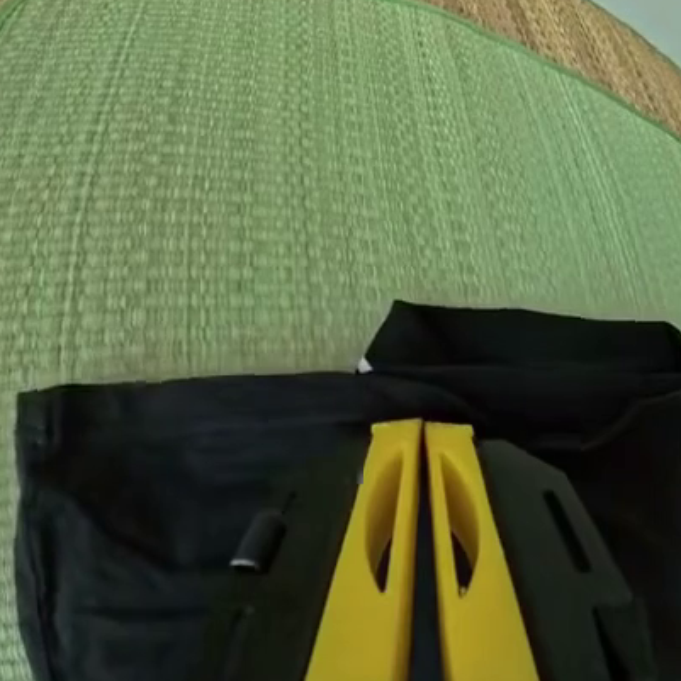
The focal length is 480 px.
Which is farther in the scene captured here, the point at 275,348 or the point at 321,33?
the point at 321,33

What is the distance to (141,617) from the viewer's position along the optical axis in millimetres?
115

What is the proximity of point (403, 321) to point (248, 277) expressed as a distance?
6.1 centimetres

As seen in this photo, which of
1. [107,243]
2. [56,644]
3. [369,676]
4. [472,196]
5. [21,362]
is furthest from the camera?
[472,196]

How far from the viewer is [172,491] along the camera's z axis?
5.36 inches

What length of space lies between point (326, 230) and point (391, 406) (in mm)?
82

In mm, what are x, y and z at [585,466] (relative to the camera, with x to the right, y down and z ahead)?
(114, 56, 197)

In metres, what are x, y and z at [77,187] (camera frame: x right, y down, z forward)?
(-0.103, -0.063, 0.172)

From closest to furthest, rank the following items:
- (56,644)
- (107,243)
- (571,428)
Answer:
(56,644) < (107,243) < (571,428)

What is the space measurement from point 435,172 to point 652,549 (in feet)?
0.742

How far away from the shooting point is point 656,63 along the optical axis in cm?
49.0

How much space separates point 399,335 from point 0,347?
0.466ft

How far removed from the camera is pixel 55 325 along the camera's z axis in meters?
0.151

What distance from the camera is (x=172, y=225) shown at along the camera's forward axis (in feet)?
0.591

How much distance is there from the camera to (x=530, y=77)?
0.323m

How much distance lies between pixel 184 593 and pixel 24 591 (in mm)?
48

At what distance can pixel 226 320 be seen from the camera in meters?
0.173

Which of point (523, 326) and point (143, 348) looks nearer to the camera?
point (143, 348)

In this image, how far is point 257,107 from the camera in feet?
0.713

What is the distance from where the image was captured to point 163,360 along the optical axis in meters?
0.160

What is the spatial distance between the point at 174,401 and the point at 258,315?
1.89 inches

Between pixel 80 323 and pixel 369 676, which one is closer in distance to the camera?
pixel 369 676

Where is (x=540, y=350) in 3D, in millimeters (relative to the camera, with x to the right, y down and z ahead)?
(92, 2, 208)
